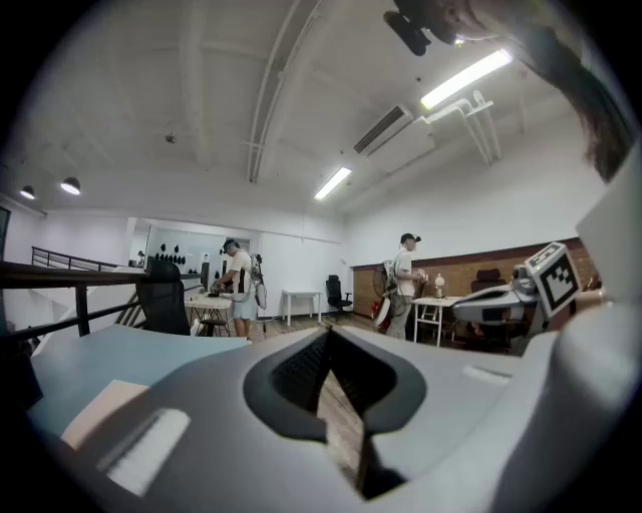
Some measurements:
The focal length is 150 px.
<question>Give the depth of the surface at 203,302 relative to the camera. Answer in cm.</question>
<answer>It's roughly 141.6 cm from the lens.</answer>
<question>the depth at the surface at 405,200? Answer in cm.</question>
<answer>Around 290.9 cm.</answer>
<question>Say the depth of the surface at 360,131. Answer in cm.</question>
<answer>The camera is 205.9 cm from the surface at 360,131.</answer>
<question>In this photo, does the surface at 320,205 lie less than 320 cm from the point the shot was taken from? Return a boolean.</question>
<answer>False</answer>
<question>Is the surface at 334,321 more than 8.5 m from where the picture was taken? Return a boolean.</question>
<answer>False</answer>
